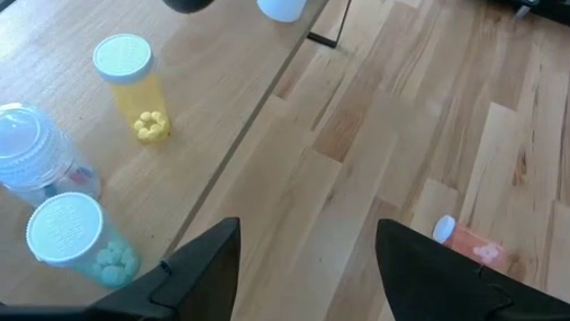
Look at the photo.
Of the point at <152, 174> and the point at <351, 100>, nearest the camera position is the point at <152, 174>.
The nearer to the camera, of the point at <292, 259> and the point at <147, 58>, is the point at <147, 58>.
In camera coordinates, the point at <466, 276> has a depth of 6.9 cm.
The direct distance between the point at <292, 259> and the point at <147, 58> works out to 22.9 cm.
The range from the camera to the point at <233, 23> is 27.0 cm.
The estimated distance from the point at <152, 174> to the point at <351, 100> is 28.5 cm.
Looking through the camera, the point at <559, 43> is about 51.7 cm away.
